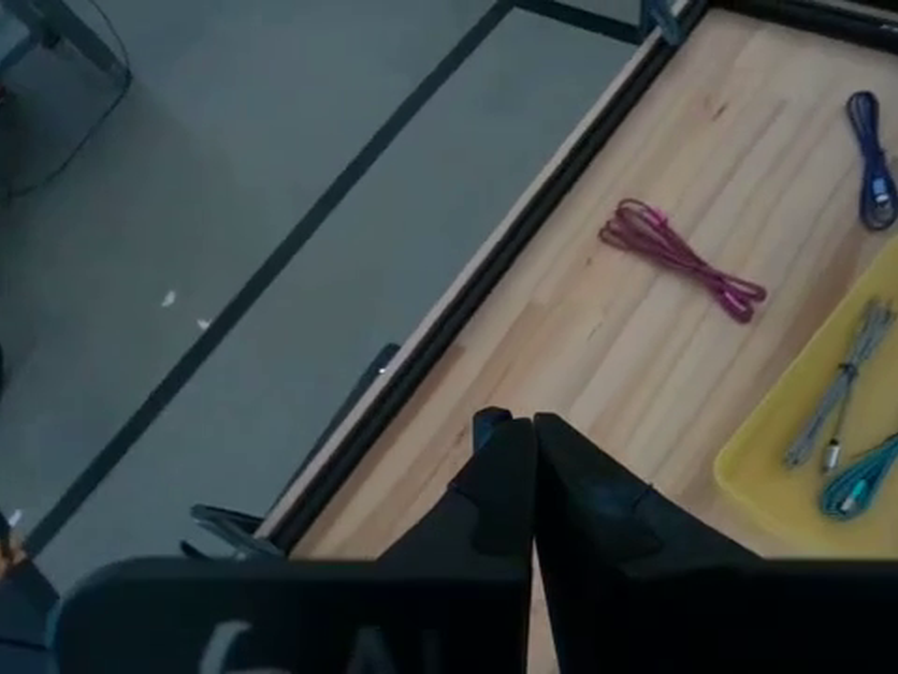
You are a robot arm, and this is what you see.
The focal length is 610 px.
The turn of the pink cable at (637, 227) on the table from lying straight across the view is 44 degrees.
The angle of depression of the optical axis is 61 degrees.
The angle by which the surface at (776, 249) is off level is 0 degrees.
